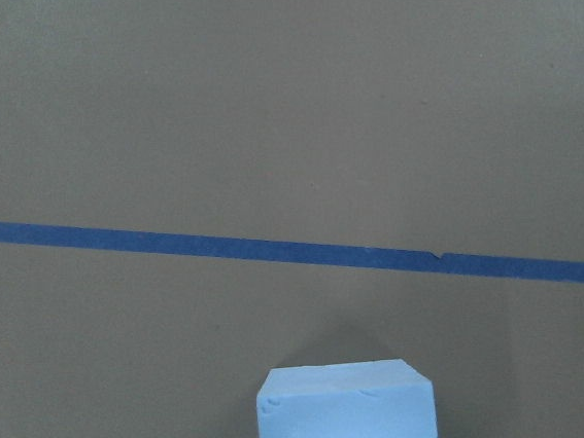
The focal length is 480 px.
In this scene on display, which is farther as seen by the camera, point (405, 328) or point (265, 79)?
point (265, 79)

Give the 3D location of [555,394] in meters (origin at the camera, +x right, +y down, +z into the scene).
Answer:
(0.123, 0.082, 0.220)

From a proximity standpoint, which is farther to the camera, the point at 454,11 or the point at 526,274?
the point at 454,11

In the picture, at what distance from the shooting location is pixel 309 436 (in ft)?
0.533

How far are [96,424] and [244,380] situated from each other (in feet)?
0.237

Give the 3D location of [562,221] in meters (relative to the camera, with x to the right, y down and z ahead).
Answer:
(0.133, 0.001, 0.231)

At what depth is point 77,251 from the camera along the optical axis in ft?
0.783

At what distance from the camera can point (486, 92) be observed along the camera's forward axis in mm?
241

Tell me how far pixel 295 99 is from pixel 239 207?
0.062 m

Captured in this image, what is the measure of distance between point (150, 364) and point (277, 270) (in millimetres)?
75

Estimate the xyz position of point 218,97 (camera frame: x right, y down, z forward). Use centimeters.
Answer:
(-3.7, -6.3, 24.7)

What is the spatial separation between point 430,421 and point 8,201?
0.724ft

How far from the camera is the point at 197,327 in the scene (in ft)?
0.758

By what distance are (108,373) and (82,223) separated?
0.243 ft

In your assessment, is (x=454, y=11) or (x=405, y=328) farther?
(x=454, y=11)

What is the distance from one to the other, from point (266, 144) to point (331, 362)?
11.2cm

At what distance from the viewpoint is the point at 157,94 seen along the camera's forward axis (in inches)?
9.78

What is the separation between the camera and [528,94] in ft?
0.789

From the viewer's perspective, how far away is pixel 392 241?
0.764 ft

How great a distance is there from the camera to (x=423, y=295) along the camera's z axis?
0.229 meters

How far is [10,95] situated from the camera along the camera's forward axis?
9.90 inches
